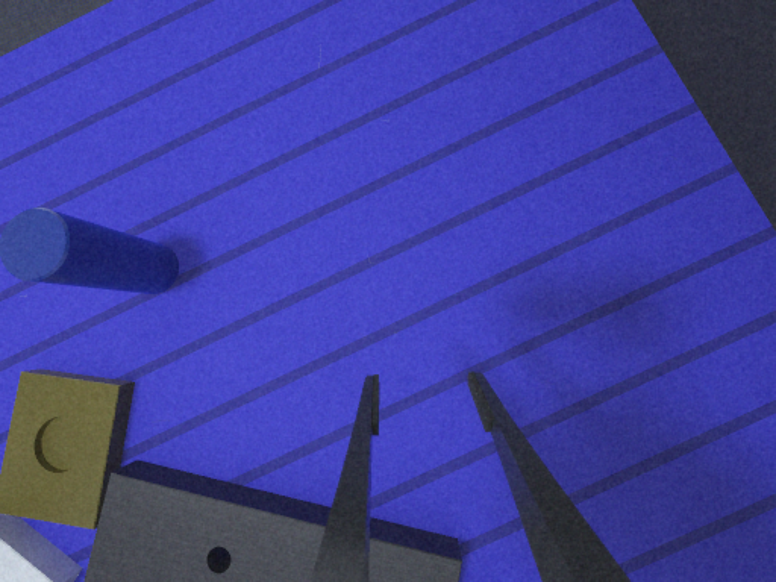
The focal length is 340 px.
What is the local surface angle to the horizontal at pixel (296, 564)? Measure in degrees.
0
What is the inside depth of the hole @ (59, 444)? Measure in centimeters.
0.4
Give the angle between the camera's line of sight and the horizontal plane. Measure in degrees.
84
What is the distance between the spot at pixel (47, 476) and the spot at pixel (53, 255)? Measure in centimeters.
13.5
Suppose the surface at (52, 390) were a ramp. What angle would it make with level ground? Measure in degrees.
0
